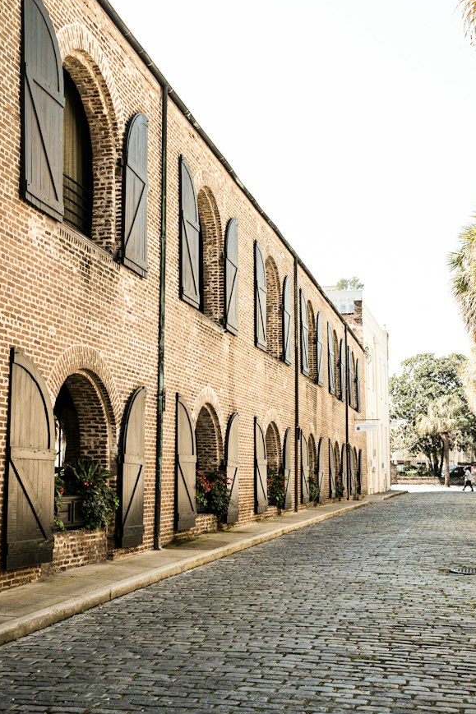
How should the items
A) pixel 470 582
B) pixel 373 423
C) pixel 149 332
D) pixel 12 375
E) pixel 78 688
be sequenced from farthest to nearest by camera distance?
1. pixel 373 423
2. pixel 149 332
3. pixel 470 582
4. pixel 12 375
5. pixel 78 688

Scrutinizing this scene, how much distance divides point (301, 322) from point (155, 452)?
14798mm

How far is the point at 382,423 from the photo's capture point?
188 feet

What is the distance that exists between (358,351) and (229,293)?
26184 millimetres

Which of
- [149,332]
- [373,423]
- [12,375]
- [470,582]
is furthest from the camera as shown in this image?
[373,423]

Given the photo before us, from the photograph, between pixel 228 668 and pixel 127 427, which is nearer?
pixel 228 668

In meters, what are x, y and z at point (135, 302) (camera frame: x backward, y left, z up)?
(-14.29, 1.59, 0.84)

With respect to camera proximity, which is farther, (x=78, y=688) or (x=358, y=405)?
(x=358, y=405)

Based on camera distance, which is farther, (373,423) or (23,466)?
(373,423)

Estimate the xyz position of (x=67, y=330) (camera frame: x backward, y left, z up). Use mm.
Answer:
(-11625, 2149, 331)

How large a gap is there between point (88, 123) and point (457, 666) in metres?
9.66

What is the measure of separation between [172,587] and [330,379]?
24804 millimetres

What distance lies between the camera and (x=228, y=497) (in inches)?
751

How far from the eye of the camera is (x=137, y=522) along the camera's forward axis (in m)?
13.6

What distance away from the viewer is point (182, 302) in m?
16.8

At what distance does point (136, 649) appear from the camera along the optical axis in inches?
286

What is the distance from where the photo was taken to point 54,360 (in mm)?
11207

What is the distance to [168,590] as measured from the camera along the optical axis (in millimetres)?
10904

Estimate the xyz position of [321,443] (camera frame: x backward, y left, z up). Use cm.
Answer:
(-3253, -286, -300)

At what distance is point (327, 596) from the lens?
33.9ft

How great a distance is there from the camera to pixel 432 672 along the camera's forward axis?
21.7 feet

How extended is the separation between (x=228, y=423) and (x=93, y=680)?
13.6m

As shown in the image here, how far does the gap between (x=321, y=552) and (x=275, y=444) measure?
31.6ft
